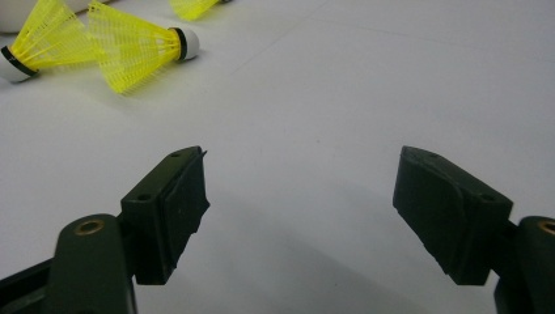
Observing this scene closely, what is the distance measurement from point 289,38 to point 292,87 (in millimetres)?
85

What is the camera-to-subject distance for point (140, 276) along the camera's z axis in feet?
0.227

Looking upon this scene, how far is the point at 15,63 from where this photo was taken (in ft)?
0.749

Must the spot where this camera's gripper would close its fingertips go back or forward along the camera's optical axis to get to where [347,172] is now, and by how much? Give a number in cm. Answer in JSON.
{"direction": "forward", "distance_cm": 4.5}

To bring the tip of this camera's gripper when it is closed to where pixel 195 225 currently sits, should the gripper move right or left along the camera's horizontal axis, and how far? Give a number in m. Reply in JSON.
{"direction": "left", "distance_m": 0.034}

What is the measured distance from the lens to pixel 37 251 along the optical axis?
132 mm

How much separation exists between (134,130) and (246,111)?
0.077 meters

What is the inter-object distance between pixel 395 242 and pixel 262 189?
69mm

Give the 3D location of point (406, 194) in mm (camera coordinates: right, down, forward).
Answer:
(43, 12, 94)

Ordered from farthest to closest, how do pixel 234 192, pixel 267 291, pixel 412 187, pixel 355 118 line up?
1. pixel 355 118
2. pixel 234 192
3. pixel 267 291
4. pixel 412 187

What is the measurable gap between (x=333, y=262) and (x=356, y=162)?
0.061 m

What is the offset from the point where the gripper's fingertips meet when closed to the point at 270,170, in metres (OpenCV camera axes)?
(-0.013, 0.001, 0.048)

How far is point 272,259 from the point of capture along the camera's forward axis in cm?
12.5

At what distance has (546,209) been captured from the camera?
0.135 m

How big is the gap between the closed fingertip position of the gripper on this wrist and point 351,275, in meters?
0.049

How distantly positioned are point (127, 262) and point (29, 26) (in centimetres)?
26.8

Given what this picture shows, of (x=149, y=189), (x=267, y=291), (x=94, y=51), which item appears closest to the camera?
(x=149, y=189)

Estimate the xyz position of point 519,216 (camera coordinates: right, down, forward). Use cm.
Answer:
(11.2, 2.8, 13.1)

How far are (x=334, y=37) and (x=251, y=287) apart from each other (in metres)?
0.240

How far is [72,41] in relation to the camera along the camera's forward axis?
0.234 metres

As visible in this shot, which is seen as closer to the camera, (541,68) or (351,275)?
(351,275)

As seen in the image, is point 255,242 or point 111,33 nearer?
point 255,242

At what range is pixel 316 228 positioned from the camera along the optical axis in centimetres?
13.5

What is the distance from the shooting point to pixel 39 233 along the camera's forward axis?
5.48 inches

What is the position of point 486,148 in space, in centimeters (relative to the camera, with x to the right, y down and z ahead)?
(12.2, -0.5, 16.5)

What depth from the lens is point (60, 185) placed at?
0.526 ft

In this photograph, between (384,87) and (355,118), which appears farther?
(384,87)
